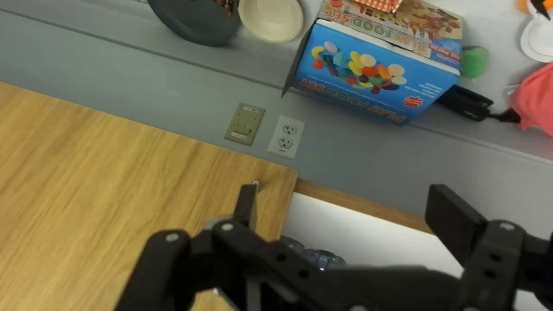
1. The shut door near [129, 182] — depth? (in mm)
317
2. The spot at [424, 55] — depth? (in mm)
568
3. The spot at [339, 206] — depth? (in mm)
353
